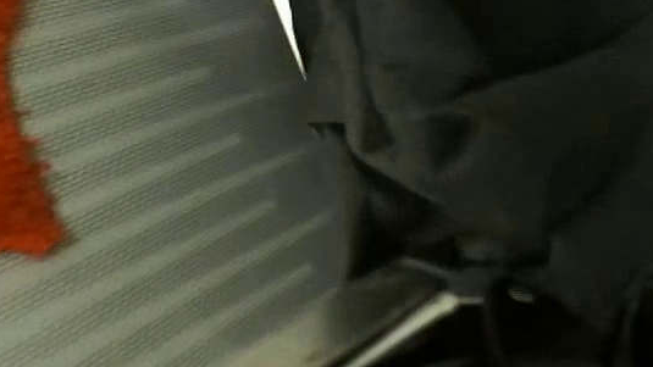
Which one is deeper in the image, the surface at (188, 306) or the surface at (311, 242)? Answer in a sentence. The farther one is the surface at (311, 242).
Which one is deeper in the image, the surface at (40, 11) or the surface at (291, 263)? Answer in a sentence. The farther one is the surface at (291, 263).
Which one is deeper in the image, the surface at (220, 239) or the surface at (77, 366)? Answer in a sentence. The farther one is the surface at (220, 239).
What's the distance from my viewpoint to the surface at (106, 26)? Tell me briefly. Around 36.1 cm.
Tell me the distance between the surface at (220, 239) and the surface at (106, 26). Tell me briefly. Somewhere around 9.7 cm.
